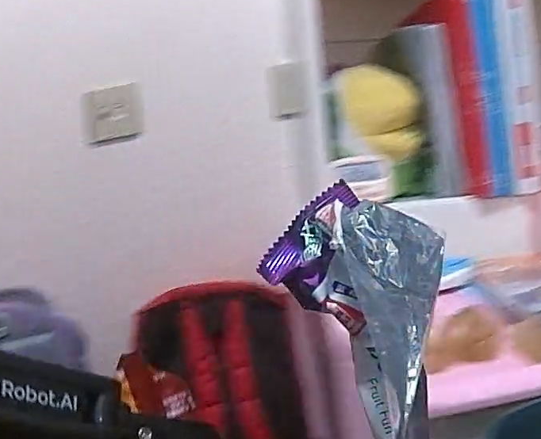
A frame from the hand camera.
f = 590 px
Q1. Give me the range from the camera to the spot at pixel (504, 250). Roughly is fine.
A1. Its depth is about 73 centimetres.

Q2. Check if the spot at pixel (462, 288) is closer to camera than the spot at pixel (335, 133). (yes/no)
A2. yes

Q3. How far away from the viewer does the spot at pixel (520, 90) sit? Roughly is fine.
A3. The depth is 71 centimetres.

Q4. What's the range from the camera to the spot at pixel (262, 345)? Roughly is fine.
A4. That's 87 centimetres.

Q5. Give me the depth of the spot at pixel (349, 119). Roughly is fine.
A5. Estimated at 77 centimetres.

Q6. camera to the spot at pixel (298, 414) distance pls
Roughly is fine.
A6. 85 centimetres.

